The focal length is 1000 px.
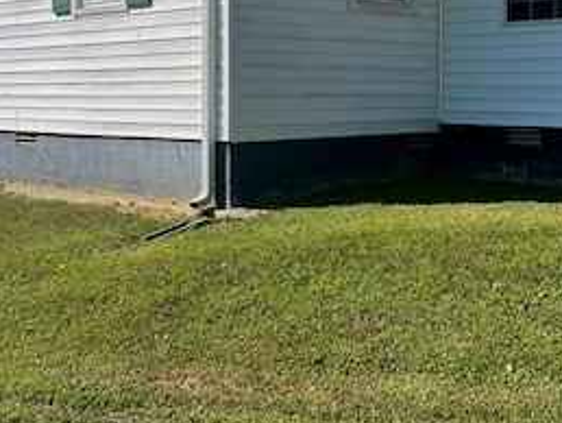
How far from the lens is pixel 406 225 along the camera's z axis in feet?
23.7

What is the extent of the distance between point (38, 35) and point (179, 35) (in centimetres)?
253

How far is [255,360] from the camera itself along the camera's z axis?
17.6 feet

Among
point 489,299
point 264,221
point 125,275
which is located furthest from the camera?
point 264,221

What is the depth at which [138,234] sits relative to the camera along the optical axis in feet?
26.7

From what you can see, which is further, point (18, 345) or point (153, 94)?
point (153, 94)

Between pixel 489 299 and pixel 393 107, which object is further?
pixel 393 107

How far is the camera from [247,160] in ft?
28.8

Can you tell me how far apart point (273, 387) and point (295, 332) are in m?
0.62

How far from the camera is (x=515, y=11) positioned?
9.56 m

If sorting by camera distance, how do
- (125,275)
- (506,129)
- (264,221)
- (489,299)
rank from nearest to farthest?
(489,299), (125,275), (264,221), (506,129)

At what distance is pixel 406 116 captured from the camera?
998 centimetres

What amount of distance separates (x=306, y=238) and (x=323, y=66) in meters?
2.66

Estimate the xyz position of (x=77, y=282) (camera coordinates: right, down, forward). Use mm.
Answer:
(-1369, 468, 6932)

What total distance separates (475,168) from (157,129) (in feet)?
10.5

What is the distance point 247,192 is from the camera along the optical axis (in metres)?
8.81

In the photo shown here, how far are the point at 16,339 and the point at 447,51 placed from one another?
567 cm

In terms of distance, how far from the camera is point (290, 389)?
5002mm

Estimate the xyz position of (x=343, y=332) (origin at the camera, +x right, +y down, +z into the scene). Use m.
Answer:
(0.34, 0.66, 5.54)

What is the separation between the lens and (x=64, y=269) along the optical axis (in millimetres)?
7314

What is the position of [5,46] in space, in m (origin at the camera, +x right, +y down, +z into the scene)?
(-3.11, -1.87, 11.42)

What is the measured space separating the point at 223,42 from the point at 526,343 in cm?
445

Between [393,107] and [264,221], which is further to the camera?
[393,107]
